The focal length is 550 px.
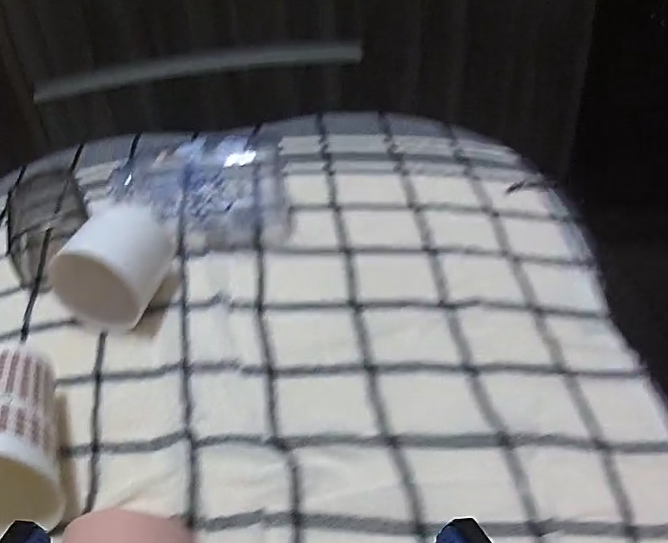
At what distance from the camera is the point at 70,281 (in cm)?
31.8

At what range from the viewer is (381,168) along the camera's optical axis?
479 millimetres

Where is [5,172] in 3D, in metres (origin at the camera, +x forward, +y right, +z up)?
(0.984, -0.656, 0.232)

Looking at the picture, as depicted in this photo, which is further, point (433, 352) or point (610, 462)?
point (433, 352)

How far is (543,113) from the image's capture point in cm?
97.5

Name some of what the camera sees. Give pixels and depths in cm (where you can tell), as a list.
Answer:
- crumpled clear plastic bottle [217, 184]
- dark glass [42, 220]
- checked cloth [370, 444]: 27.6 cm
- white cup [109, 278]: 30.8 cm
- red-patterned cup [2, 444]: 20.2 cm

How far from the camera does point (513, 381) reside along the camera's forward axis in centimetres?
30.7

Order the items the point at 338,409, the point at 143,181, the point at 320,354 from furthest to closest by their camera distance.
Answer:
the point at 143,181 > the point at 320,354 > the point at 338,409

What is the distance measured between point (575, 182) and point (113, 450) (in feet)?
3.203

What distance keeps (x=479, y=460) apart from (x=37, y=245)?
326 mm

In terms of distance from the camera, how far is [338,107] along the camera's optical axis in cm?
97.2

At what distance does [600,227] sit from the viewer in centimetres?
92.0

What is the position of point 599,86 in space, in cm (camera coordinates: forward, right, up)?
(85.1, 46.6, 33.6)

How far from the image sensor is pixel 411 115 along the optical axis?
0.986m

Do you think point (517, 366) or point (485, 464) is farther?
point (517, 366)

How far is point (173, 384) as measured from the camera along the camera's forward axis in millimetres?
307

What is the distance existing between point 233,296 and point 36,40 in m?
0.772
